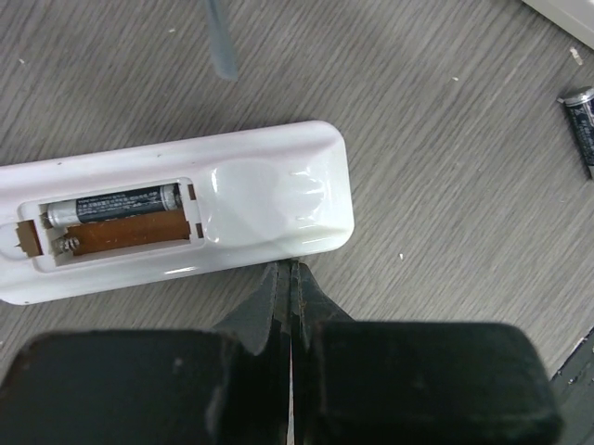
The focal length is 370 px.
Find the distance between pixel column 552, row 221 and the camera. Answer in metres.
around 0.164 m
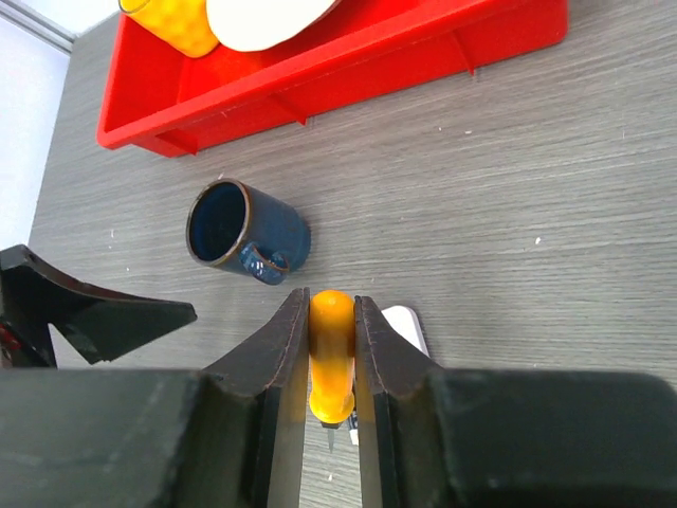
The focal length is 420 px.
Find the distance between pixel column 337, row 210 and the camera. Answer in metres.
around 0.333 m
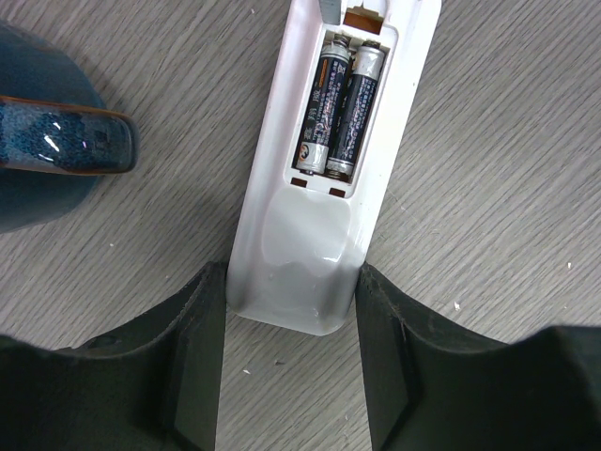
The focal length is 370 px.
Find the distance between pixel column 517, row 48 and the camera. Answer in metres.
around 0.137 m
